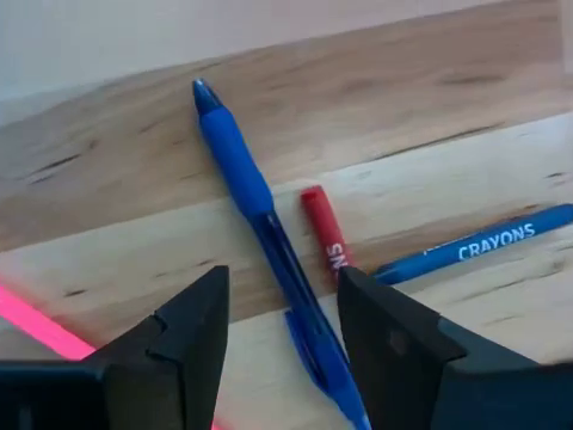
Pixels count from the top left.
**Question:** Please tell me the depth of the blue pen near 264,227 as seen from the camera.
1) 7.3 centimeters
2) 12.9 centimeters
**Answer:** 2) 12.9 centimeters

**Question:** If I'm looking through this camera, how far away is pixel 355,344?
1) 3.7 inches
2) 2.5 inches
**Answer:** 1) 3.7 inches

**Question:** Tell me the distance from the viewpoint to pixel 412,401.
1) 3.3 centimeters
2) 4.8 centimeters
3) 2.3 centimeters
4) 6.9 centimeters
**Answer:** 4) 6.9 centimeters

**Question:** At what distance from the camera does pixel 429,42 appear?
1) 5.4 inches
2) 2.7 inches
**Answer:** 1) 5.4 inches

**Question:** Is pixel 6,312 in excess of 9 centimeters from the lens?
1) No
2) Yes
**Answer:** 2) Yes

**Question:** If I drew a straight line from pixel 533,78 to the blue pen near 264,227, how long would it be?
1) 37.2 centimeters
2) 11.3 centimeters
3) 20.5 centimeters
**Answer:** 2) 11.3 centimeters

